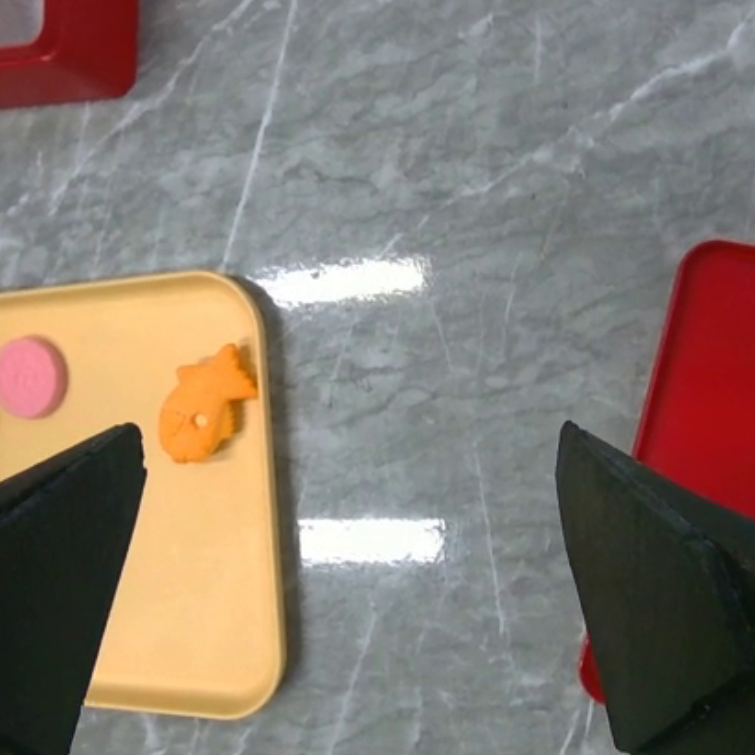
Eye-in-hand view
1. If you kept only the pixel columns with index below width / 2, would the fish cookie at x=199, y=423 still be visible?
yes
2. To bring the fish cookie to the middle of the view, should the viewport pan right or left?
left
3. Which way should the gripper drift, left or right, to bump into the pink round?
left
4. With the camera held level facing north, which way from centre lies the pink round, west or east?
west
